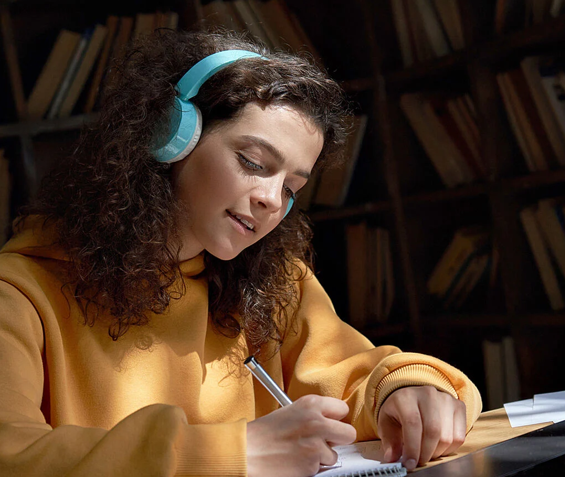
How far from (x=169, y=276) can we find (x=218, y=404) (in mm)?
255

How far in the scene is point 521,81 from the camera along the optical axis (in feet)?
8.57

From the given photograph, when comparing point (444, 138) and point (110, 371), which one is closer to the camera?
point (110, 371)

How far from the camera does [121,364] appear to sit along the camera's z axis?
1282 mm

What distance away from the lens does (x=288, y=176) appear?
1317 mm

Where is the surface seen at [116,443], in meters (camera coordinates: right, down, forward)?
(-0.18, 0.22, 0.82)

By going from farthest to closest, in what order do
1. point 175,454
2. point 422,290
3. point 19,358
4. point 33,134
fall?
1. point 422,290
2. point 33,134
3. point 19,358
4. point 175,454

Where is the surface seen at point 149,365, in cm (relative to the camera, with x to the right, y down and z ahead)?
(-23, 22, 131)

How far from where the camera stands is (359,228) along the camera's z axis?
9.97ft

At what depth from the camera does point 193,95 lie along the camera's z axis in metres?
1.32

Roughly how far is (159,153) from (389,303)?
1.87 metres

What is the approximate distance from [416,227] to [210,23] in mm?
1107

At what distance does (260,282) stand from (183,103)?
39 cm

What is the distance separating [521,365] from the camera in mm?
2707

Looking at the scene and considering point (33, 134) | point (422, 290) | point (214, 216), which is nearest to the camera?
point (214, 216)

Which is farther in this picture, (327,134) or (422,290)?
(422,290)

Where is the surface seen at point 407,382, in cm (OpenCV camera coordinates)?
(19, 22, 117)

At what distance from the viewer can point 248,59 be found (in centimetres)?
136

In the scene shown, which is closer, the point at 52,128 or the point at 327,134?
the point at 327,134

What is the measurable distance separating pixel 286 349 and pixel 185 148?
49cm

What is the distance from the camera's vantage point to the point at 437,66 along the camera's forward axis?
283 cm

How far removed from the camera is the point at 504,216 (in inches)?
107

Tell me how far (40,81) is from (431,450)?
2.07 meters
